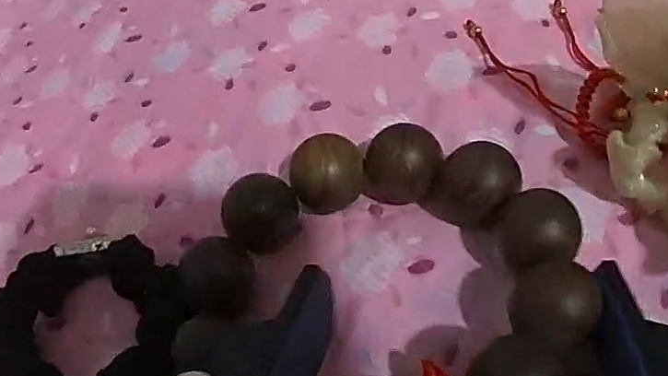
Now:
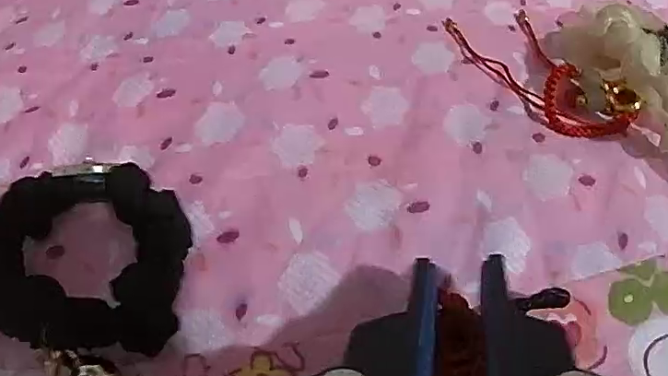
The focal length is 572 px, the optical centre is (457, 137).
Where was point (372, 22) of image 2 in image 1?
[382, 34]
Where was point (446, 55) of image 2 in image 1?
[465, 66]
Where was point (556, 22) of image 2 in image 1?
[598, 10]
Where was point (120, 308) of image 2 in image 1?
out of view
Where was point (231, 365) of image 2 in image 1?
out of view
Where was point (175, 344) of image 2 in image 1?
out of view
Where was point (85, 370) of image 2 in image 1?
out of view
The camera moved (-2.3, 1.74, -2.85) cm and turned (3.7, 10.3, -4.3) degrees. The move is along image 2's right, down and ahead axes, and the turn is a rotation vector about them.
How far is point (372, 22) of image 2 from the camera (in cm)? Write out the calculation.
Same point in image 1: (382, 34)
Lens distortion: small
With the camera's turn undone = (382, 34) rotated by (-3.7, -10.3, 4.3) degrees = (282, 59)
Parallax in x = 282 - 372 = -90 px
Pixels from centre = 282 - 457 = -175 px
Depth = (focal length · move right - pixels from centre · move ahead) / parallax = (572 · (-2.3) - (-175) · (-2.85)) / (-90) = (-1315.6 - 498.75) / (-90) = -1814.35 / (-90) = 20.2 cm
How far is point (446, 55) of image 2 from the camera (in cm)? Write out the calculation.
Same point in image 1: (465, 66)
Lens distortion: small
With the camera's turn undone = (465, 66) rotated by (-3.7, -10.3, 4.3) degrees = (366, 100)
Parallax in x = 366 - 446 = -80 px
Pixels from centre = 366 - 457 = -91 px
Depth = (focal length · move right - pixels from centre · move ahead) / parallax = (572 · (-2.3) - (-91) · (-2.85)) / (-80) = (-1315.6 - 259.35) / (-80) = -1574.95 / (-80) = 19.7 cm
